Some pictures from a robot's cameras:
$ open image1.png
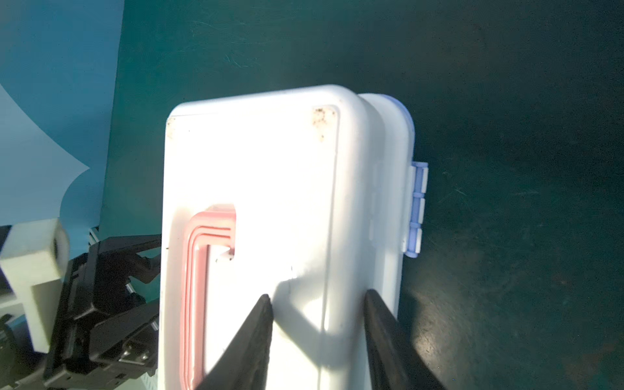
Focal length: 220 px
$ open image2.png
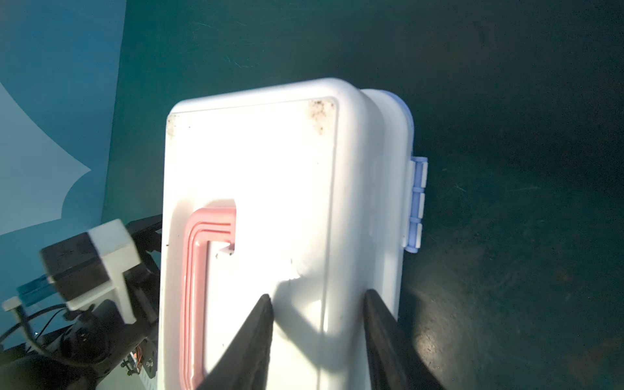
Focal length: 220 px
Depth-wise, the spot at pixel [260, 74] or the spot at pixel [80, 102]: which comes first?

the spot at pixel [260, 74]

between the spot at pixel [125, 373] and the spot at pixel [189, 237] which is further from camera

the spot at pixel [125, 373]

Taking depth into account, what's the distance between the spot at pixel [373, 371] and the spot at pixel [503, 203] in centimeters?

14.2 cm

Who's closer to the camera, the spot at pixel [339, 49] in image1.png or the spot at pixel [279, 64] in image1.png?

the spot at pixel [339, 49] in image1.png

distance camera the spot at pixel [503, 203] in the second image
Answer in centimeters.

15.2 cm

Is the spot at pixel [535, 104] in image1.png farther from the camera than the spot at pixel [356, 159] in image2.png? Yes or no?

yes

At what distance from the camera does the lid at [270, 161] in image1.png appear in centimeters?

9.8 cm

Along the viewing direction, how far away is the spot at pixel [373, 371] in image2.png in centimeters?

8.1 cm

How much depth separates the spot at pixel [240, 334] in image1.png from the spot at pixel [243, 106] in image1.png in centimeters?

3.8 cm

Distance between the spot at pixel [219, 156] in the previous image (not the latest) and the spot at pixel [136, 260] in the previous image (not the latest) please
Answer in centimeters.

18.7 cm

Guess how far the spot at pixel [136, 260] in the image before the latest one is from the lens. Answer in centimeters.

22.1 cm

